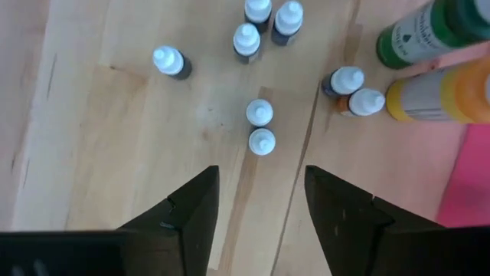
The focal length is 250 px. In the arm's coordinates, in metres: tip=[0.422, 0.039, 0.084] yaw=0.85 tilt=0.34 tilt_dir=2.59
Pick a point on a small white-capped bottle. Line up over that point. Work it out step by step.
Small white-capped bottle: at (261, 139)
Spot straight below the gripper: (263, 158)
Gap right in the image ≈ -0.002 m
Gap up in the image ≈ 0.017 m
Image right, in the arm's axes = (cos(yaw), sin(yaw)) = (cos(0.85), sin(0.85)) = (0.660, 0.751)
Image up, in the arm's axes = (-sin(yaw), cos(yaw)) = (-0.751, 0.660)
Move = gap right × image right + gap up × image up = -0.002 × (0.660, 0.751) + 0.017 × (-0.751, 0.660) = (-0.014, 0.010) m
Goal = tip + move = (0.422, 0.039) + (-0.014, 0.010) = (0.408, 0.049) m
Length of the move = √((-0.014)² + 0.010²) = 0.017 m
Lined up already (within 0.02 m)? 0.017 < 0.02, so yes
